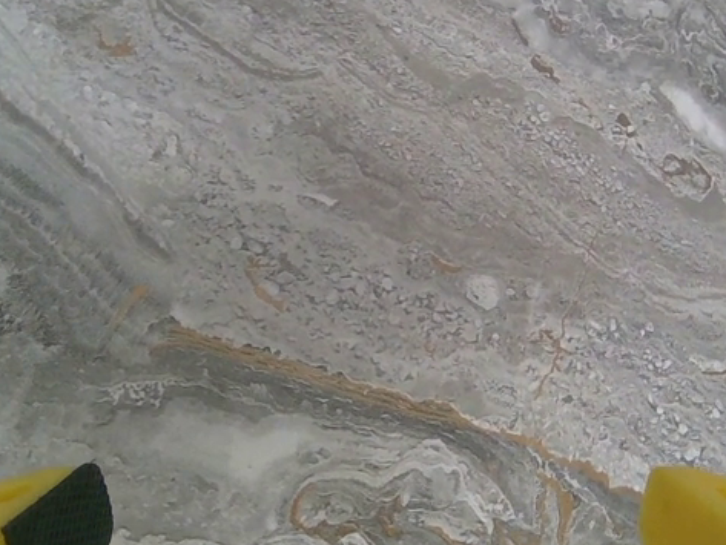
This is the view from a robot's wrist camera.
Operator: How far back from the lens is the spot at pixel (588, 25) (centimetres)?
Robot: Approximately 21.2 cm
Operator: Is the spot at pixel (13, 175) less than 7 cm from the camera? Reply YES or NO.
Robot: NO
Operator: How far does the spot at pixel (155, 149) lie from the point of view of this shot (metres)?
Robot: Approximately 0.156 m
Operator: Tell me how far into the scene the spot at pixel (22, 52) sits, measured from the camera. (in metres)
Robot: Approximately 0.151 m
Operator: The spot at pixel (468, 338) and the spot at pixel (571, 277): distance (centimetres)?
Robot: Approximately 4.1 cm
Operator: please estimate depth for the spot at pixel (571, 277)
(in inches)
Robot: Approximately 7.3 in
